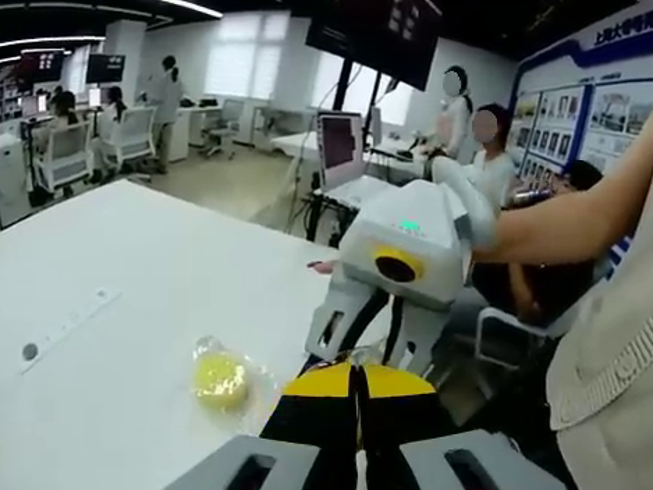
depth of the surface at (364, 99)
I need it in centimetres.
429.7 centimetres
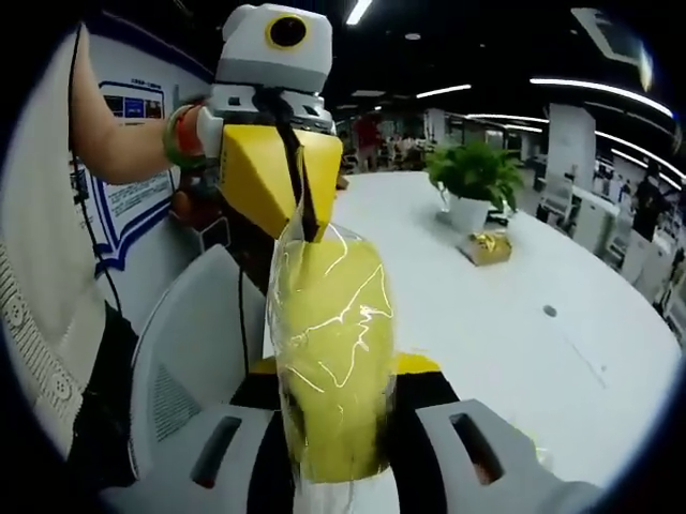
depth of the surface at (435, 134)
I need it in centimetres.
475.8 centimetres
